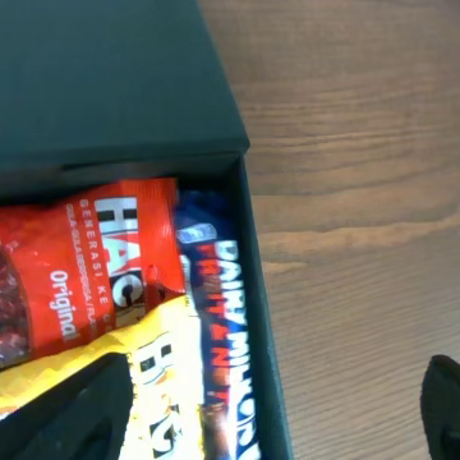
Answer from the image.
Rotate the picture 270 degrees clockwise. Does the blue glossy biscuit packet at x=203, y=221 end up above or below the lid at x=42, y=82?
1) below
2) above

2

Sliding the lid at x=42, y=82 straight sideways out of the frame, which way is the longer trip, left or right?
1) left
2) right

2

A caption banner slides in from one edge of the photo. From which edge, bottom or top, must it come to cover the lid at x=42, y=82 before the blue glossy biscuit packet at x=203, y=221?
1) bottom
2) top

2

